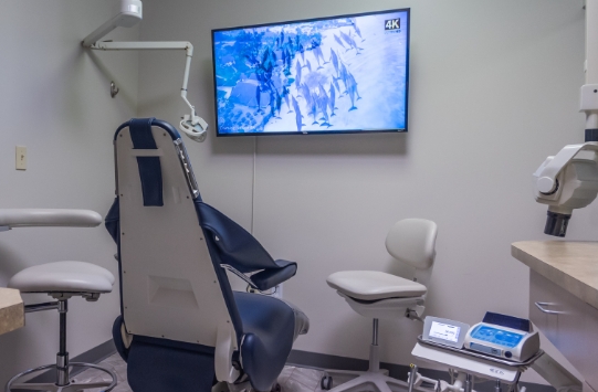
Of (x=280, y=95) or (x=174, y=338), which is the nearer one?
(x=174, y=338)

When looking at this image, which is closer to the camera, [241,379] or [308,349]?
[241,379]

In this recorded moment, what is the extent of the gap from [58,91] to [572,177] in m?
2.24

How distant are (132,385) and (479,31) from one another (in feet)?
8.17

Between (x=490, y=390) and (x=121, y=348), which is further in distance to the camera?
(x=490, y=390)

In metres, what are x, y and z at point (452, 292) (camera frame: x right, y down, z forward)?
(0.79, 0.52, 2.81)

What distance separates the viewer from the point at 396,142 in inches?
114

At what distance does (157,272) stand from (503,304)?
6.62ft

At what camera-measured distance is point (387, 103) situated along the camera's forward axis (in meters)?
2.80

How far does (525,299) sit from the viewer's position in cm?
276

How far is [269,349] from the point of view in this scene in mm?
1540

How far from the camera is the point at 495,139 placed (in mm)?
2798

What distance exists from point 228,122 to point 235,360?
181 centimetres

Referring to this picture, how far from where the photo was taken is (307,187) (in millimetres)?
2972

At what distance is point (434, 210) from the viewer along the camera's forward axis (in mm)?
2846

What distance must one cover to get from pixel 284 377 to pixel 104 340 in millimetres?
1102

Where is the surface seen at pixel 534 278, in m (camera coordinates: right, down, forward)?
(0.70, 0.26, 1.66)

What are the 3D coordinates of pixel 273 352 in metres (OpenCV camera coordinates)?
(-0.09, 0.51, 1.56)

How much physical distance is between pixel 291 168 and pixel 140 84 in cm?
119

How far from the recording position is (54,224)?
5.91ft

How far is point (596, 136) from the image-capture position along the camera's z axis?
71.0 inches
